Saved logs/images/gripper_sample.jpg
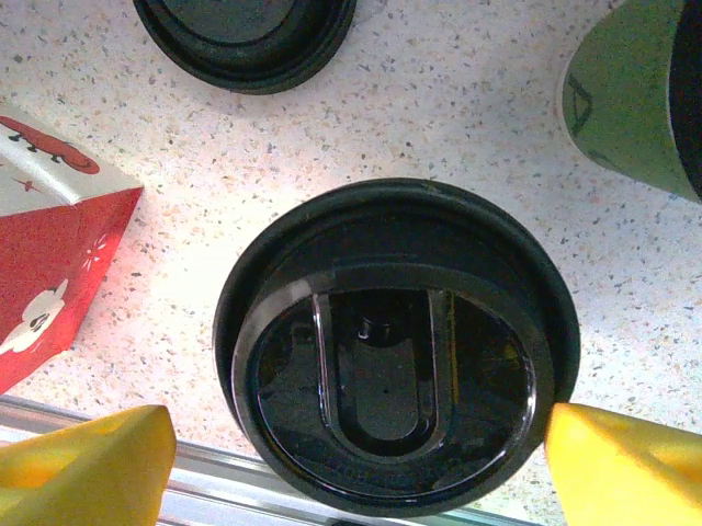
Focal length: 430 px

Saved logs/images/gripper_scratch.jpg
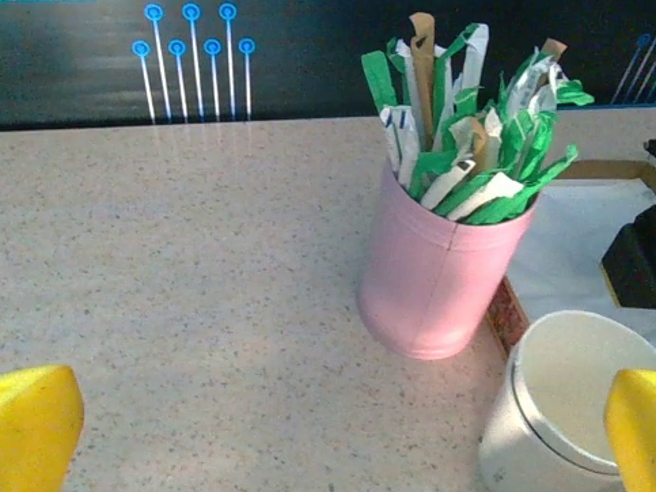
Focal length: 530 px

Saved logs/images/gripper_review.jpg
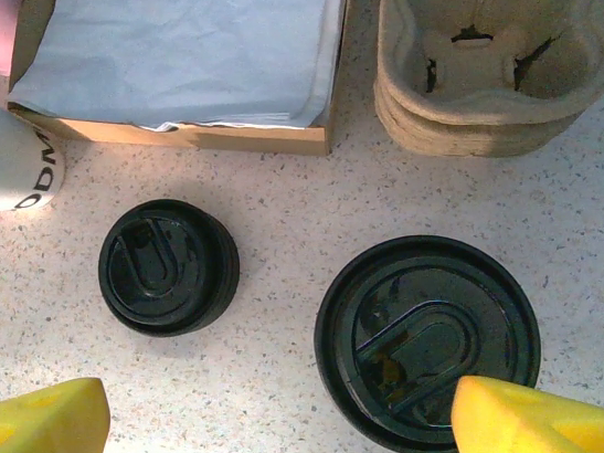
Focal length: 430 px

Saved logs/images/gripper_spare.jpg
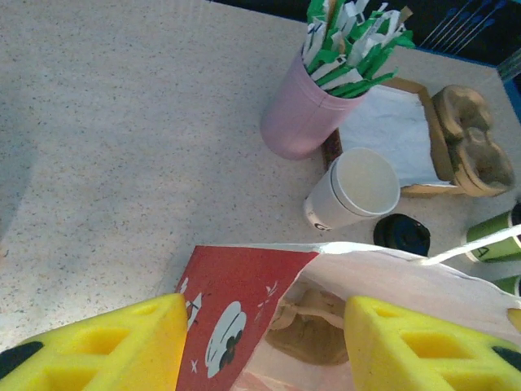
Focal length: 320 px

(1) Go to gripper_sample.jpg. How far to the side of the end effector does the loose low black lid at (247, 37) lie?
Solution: To line the gripper up with the loose low black lid at (247, 37), it needs to move 4 centimeters to the left.
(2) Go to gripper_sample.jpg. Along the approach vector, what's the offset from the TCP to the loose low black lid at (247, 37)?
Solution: The along-axis distance from the fingertips to the loose low black lid at (247, 37) works out to 11 centimeters.
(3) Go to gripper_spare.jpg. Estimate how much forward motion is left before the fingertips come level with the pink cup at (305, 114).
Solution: Measured along the approach axis, the fingertips are short of the pink cup at (305, 114) by 34 centimeters.
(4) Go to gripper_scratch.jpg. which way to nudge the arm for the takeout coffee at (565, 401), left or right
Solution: To line up with the takeout coffee at (565, 401), the gripper must shift right.
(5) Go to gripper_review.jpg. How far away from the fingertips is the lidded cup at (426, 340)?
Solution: The distance from the fingertips to the lidded cup at (426, 340) is 9 centimeters.
